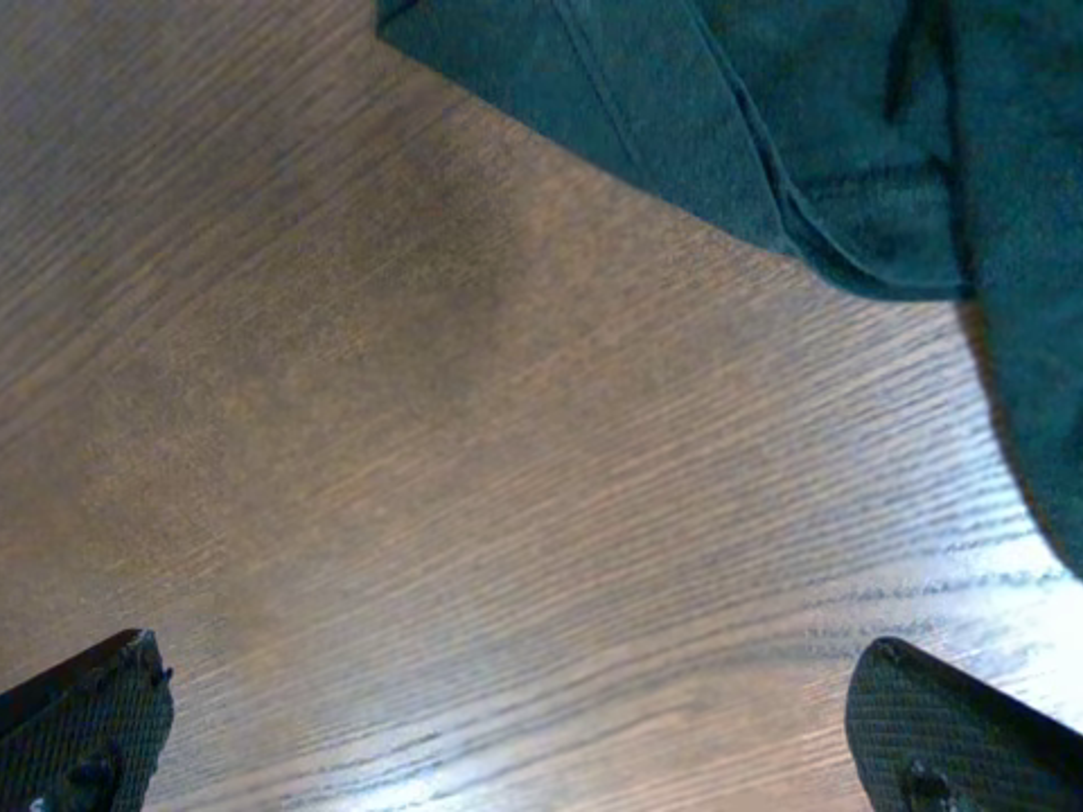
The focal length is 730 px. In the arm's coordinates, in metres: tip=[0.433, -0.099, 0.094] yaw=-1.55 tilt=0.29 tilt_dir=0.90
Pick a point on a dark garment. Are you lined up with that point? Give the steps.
Dark garment: at (1057, 226)
Where the gripper would land: (599, 447)
Gap right in the picture ≈ 0.093 m
Gap up in the picture ≈ 0.056 m
Picture right, in the arm's axes = (cos(yaw), sin(yaw)) = (cos(-1.55), sin(-1.55)) = (0.021, -1.000)
Picture up, in the arm's axes = (-sin(yaw), cos(yaw)) = (1.000, 0.021)
Move = gap right × picture right + gap up × picture up = 0.093 × (0.021, -1.000) + 0.056 × (1.000, 0.021) = (0.058, -0.092) m
Goal = tip + move = (0.433, -0.099) + (0.058, -0.092) = (0.491, -0.191) m
Distance to move = √(0.058² + (-0.092)²) = 0.109 m
Lined up (within 0.02 m)? 0.109 ≥ 0.02, so no
